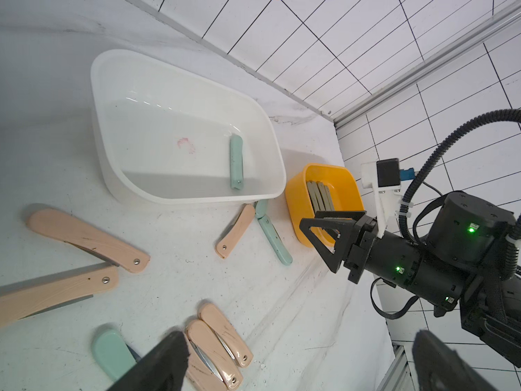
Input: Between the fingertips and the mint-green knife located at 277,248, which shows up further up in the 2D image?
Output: The mint-green knife located at 277,248
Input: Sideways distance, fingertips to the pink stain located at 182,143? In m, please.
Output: left by 0.160
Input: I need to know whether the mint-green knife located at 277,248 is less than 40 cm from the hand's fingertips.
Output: Yes
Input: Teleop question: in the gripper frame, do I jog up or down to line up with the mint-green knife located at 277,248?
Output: down
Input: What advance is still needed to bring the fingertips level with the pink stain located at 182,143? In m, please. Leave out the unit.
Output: 0.275
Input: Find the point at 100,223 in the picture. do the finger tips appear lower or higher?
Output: Lower
